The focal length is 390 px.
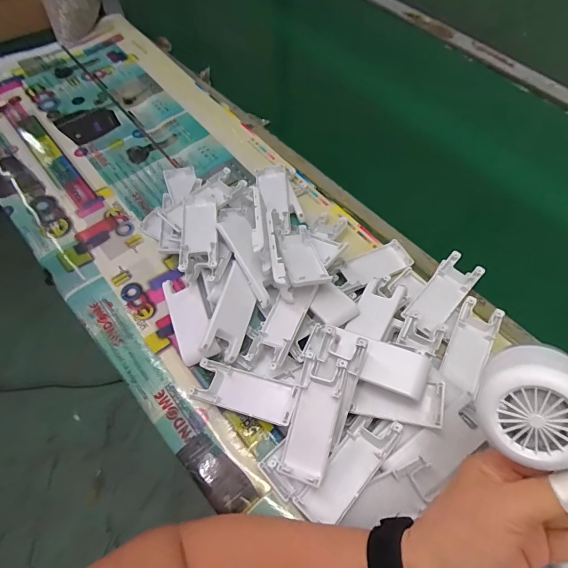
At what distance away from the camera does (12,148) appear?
56.9 cm

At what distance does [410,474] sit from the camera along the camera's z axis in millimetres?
314

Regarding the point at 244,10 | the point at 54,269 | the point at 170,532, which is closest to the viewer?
the point at 170,532

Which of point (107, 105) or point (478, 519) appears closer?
point (478, 519)

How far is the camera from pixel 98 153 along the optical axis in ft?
1.84

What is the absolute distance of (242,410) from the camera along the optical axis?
367mm

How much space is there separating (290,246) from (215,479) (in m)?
0.24

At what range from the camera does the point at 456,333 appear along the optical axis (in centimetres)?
39.9

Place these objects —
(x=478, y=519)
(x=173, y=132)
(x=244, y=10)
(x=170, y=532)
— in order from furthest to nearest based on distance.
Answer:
1. (x=244, y=10)
2. (x=173, y=132)
3. (x=170, y=532)
4. (x=478, y=519)

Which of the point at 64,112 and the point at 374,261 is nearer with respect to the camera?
the point at 374,261

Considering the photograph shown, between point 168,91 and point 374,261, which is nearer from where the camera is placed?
point 374,261

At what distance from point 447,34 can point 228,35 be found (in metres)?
0.68

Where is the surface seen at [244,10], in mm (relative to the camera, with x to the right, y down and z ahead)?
(-116, -792, 1135)

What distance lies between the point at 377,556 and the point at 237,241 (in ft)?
0.98

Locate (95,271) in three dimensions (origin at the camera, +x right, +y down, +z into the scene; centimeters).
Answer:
(-22.3, -1.5, 46.4)

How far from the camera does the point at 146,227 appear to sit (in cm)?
48.2

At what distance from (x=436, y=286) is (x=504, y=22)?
644 millimetres

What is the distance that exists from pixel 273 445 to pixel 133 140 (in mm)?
466

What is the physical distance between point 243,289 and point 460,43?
2.132ft

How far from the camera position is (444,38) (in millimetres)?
722

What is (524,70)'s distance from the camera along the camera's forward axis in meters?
0.67

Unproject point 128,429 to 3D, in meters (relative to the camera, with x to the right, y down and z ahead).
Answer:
(-0.438, 0.411, 1.106)

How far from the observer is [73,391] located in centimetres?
113.3
